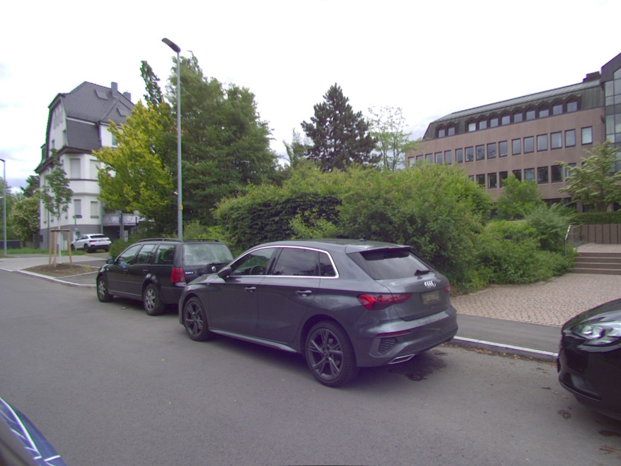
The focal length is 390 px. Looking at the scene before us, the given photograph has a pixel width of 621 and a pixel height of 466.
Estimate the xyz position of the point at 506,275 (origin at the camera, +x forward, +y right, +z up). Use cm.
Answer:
(969, 502, -106)

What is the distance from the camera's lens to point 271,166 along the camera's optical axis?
24.0m

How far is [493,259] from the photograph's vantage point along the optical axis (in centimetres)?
1003

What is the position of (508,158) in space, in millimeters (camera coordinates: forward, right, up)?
(45271, 23715, 8682)

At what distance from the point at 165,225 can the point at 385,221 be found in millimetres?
16134

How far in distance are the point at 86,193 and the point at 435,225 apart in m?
36.9

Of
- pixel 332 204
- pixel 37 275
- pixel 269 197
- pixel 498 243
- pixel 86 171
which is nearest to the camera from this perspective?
pixel 498 243

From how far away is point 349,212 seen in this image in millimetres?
8821

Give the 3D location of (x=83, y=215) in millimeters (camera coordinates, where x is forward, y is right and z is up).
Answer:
(36593, -20797, 1551)

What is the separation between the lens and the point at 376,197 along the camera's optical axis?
344 inches

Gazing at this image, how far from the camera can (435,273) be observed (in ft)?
13.5

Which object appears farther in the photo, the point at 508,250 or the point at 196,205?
the point at 196,205

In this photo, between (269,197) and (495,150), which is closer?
(269,197)

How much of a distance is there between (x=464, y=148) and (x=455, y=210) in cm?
4588

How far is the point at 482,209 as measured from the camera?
29.4ft

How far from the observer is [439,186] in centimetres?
865

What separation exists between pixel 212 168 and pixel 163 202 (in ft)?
16.3

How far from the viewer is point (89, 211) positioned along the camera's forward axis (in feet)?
121

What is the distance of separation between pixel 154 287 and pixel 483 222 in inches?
280

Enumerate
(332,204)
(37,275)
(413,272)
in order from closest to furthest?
(413,272) → (332,204) → (37,275)

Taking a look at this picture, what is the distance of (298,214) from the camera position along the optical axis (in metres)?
11.0

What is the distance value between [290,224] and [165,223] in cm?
1284

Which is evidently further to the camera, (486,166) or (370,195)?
(486,166)
